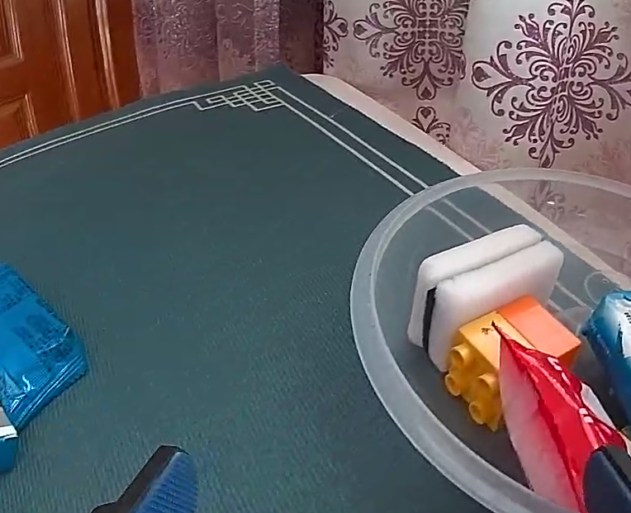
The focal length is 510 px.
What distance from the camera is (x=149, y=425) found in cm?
18.9

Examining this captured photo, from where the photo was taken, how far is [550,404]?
0.130 meters

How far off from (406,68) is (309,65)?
12.5 cm

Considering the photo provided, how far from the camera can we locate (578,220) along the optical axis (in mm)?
275

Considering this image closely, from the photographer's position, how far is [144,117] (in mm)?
435

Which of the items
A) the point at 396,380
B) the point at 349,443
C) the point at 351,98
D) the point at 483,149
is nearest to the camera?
the point at 396,380

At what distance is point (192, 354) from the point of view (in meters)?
0.218

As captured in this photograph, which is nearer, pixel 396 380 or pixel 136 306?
pixel 396 380

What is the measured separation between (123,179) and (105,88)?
0.652 m

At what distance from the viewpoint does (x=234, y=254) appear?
0.274 meters

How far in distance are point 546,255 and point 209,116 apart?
324mm

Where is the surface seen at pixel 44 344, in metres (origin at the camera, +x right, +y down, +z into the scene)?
(-0.118, 0.034, 0.195)

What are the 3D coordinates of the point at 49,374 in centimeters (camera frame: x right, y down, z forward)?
(-11.7, 4.7, 19.4)

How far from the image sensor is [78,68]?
0.834 metres

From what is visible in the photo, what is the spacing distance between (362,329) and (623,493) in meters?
0.113

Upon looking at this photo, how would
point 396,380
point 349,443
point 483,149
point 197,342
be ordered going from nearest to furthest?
point 396,380
point 349,443
point 197,342
point 483,149

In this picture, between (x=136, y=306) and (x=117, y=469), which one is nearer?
(x=117, y=469)

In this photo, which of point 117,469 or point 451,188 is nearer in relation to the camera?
point 117,469

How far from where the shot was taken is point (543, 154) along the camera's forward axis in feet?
1.144

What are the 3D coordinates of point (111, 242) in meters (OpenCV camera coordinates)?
(-0.123, -0.010, 0.288)

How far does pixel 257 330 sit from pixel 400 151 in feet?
0.636

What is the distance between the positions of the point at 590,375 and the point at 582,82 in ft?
0.784

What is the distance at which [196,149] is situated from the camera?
1.238 ft
